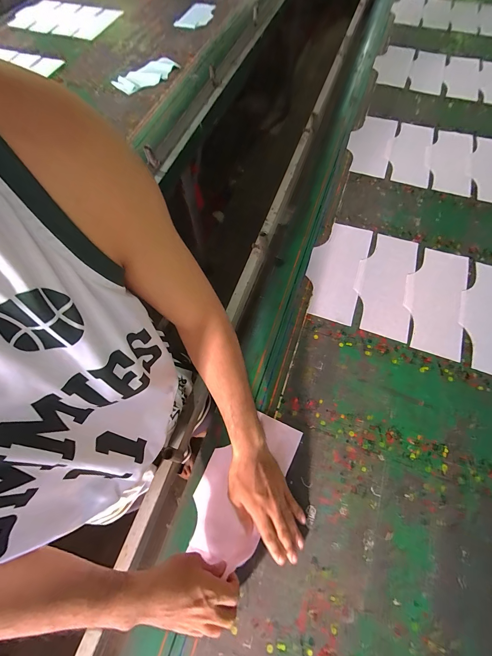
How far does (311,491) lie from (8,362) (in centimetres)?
49.4

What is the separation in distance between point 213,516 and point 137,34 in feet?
5.928

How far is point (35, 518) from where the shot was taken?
27.2cm

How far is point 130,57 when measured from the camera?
1079 mm

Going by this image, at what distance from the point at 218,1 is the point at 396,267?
1.699 meters

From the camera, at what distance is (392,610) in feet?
1.389

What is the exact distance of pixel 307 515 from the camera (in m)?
0.473

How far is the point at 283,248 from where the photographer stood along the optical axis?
2.334 ft

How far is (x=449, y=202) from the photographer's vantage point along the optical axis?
2.540 ft

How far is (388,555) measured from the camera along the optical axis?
450 mm

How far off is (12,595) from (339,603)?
0.447 meters

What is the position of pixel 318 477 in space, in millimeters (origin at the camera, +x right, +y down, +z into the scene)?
(133, 274, 498)

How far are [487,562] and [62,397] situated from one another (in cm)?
67.5

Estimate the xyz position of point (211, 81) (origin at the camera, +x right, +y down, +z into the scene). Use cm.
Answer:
(-12.7, -89.7, 99.0)

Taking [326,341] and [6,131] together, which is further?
[326,341]

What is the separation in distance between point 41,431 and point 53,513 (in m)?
0.132

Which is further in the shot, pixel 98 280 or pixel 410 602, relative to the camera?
pixel 410 602

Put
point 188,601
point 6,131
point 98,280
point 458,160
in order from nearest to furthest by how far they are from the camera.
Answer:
1. point 6,131
2. point 98,280
3. point 188,601
4. point 458,160

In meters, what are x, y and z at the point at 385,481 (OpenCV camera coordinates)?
(0.253, 0.279, 0.493)

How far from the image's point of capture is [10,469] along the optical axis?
0.727 ft

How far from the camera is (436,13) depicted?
1466 mm

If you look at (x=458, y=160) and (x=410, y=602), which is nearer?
(x=410, y=602)

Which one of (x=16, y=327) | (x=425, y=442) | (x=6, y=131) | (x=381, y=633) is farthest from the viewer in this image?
(x=425, y=442)
